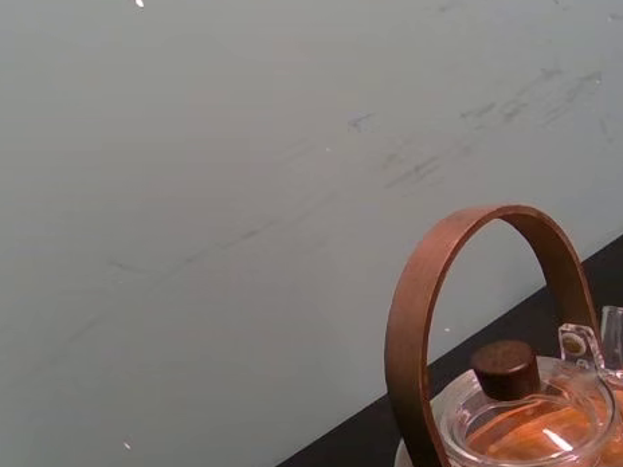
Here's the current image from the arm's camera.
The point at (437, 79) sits 442mm from the camera.
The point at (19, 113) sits 345mm from the camera.
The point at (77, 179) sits 362mm from the camera.
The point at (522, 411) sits 218mm from the camera.
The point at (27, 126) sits 347mm from the camera.
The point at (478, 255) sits 468mm from the camera.
